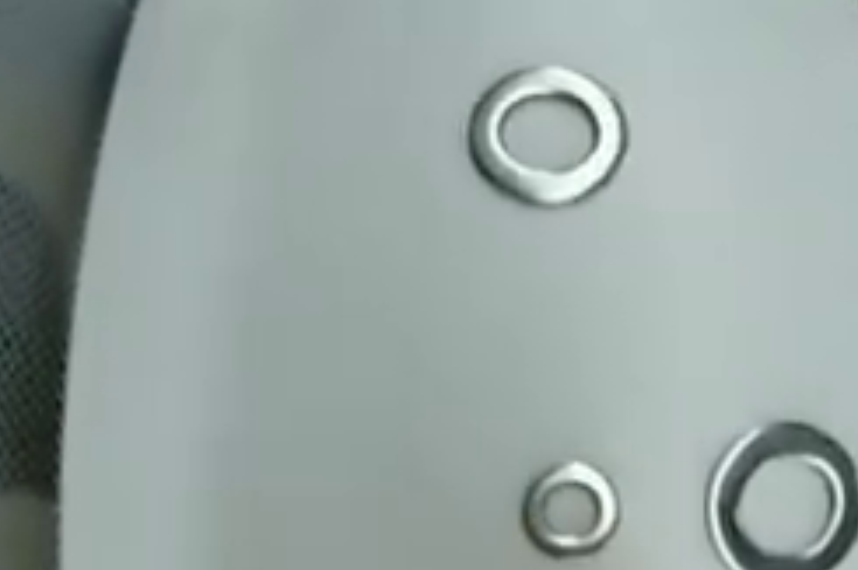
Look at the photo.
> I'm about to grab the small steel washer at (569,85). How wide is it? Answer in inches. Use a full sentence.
The breadth of the small steel washer at (569,85) is about 1.4 inches.
